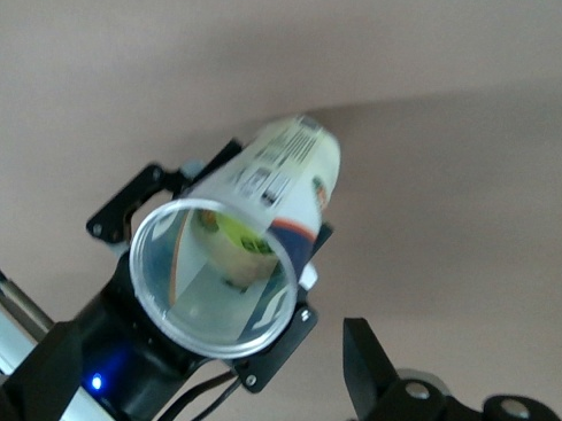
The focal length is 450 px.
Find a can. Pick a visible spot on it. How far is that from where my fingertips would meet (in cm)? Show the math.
Where the fingertips would meet: pixel (212, 327), depth: about 16.4 cm
Can: pixel (220, 256), depth: about 23.3 cm
Forward = object depth - fingertip depth = 23.3 - 16.4 = 6.9 cm
Right of the fingertips: about -0.1 cm
Down from the fingertips: about -1.2 cm
Straight-line distance = sqrt(forward^2 + right^2 + down^2) = sqrt(6.9^2 + (-0.1)^2 + (-1.2)^2) = 7.0 cm
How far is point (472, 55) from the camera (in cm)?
30.9
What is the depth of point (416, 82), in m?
0.33
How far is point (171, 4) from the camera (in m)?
0.36
